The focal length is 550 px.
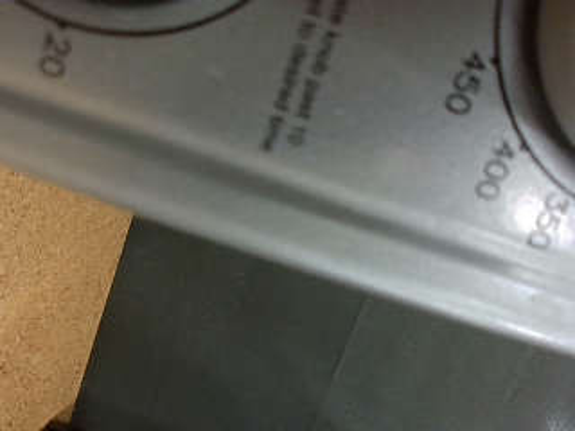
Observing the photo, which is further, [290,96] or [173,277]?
[173,277]

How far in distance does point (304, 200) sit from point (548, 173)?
0.026 metres

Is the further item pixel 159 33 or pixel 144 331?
pixel 144 331

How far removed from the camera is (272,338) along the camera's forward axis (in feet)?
1.411

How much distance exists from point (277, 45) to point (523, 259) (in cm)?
3.5

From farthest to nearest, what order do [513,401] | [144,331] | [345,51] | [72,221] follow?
[144,331] > [513,401] > [72,221] > [345,51]

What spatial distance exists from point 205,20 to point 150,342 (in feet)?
1.401

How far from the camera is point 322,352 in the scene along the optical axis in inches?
16.74

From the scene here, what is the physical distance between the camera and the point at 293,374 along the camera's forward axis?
43.3 centimetres

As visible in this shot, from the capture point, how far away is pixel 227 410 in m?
0.450

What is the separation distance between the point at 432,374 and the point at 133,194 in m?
0.393

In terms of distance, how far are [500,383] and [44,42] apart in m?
0.415

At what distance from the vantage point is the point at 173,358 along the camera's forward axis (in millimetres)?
448

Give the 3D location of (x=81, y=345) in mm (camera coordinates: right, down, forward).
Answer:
(-166, 103, 430)

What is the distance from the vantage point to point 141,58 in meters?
0.056

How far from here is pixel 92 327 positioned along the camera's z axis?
1.436ft

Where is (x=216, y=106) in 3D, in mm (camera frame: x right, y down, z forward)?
(-8, -11, 57)

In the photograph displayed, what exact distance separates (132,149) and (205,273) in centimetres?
38.1

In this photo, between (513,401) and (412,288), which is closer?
(412,288)

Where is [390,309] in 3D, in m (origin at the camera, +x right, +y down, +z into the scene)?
(0.071, 0.072, 0.410)

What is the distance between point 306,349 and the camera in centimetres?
42.7

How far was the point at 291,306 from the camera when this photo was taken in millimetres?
423

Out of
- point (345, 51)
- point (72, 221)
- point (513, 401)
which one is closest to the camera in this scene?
point (345, 51)
